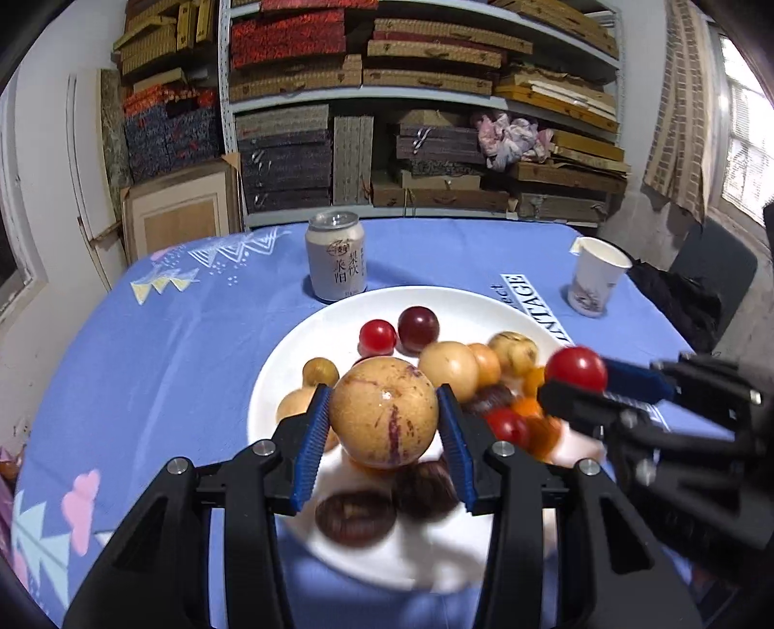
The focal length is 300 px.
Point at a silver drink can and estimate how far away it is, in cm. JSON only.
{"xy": [334, 234], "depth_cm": 28.8}
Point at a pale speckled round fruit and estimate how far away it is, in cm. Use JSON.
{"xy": [382, 407], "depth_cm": 9.8}
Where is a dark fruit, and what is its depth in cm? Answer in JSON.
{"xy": [356, 518], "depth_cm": 12.7}
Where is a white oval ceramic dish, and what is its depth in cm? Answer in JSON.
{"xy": [441, 555], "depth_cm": 12.6}
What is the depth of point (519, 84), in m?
0.867
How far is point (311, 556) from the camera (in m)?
0.135
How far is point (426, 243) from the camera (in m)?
0.442
